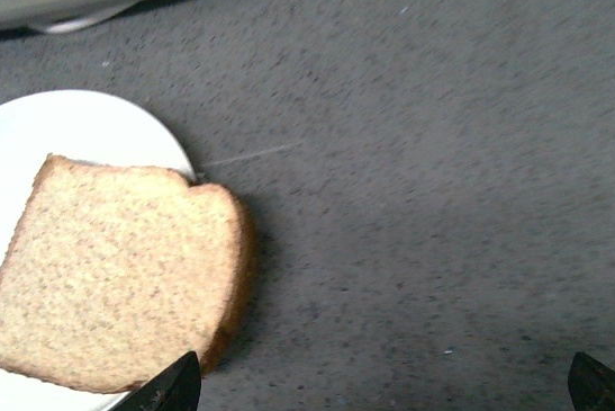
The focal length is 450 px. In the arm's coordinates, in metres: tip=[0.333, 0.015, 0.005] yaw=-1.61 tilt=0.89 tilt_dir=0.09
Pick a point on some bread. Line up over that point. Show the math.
Bread: at (116, 276)
Where the gripper would land: (391, 397)
Error right in the image ≈ -0.122 m
Error up in the image ≈ 0.049 m
Image right, in the arm's axes = (cos(yaw), sin(yaw)) = (cos(-1.61), sin(-1.61)) = (-0.039, -0.999)
Image up, in the arm's axes = (-sin(yaw), cos(yaw)) = (0.999, -0.039)
Move = error right · image right + error up · image up = -0.122 · (-0.039, -0.999) + 0.049 · (0.999, -0.039) = (0.054, 0.120) m
New position = tip + move = (0.333, 0.015) + (0.054, 0.120) = (0.387, 0.135) m
Length of the move = √(0.054² + 0.120²) = 0.132 m
Lined up before moving (within 0.02 m)? 0.132 ≥ 0.02, so no
